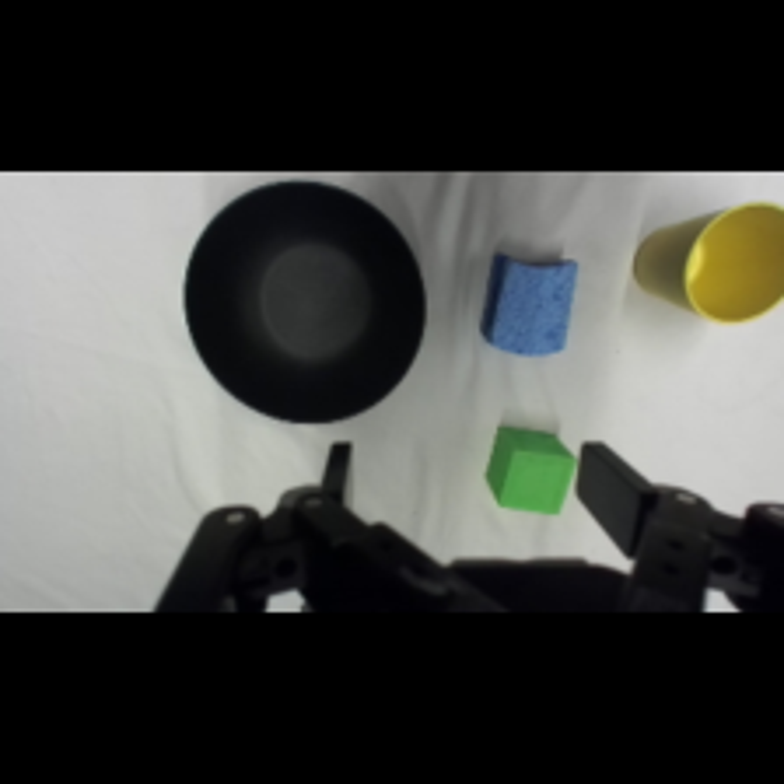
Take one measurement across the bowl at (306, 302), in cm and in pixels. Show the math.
Physical size ≈ 17.9 cm
Opposite edges: (187, 302), (425, 302)
Size in the image = 425 − 187 = 238 px
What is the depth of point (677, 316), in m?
0.373
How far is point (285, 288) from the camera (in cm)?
36.1
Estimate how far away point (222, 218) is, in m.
0.297
